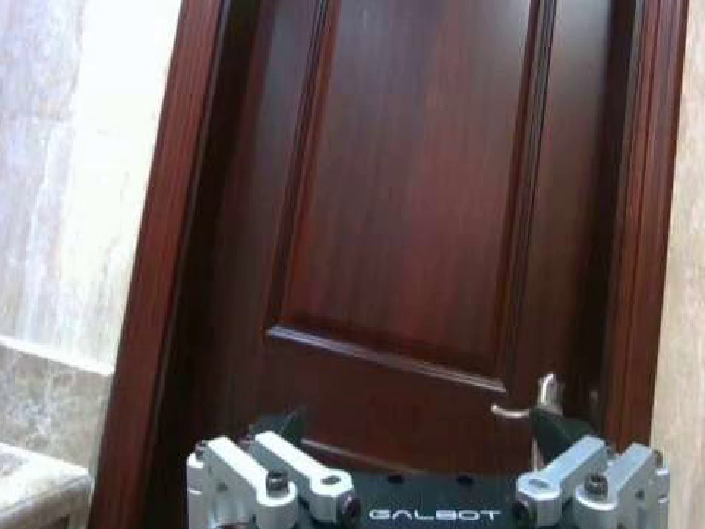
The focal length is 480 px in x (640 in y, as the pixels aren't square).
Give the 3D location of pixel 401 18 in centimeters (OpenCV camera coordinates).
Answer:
(9.4, -34.1, 88.1)

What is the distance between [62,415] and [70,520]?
11.7 cm

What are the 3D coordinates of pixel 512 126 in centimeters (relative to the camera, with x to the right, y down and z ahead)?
(28.8, -18.4, 82.9)

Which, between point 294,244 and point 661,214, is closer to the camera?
point 661,214

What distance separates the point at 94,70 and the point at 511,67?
0.72m

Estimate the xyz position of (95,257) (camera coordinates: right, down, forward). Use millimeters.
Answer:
(-408, -8, 811)

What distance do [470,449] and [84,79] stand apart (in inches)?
31.47

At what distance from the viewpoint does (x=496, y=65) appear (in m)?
0.84

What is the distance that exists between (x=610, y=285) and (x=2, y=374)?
3.103ft

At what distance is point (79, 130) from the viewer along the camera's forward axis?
840mm

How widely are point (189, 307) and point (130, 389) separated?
0.13 meters

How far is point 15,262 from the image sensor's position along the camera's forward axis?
82.8cm

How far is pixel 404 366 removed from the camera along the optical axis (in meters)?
0.81

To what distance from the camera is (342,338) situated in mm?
842

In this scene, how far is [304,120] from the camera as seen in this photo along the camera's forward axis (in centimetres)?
89.0

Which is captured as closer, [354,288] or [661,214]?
[661,214]

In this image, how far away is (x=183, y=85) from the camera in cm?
80.3

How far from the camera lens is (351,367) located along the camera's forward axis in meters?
0.83

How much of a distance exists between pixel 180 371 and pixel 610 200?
73.7 centimetres

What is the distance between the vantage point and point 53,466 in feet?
2.46

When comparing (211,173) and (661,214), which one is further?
(211,173)
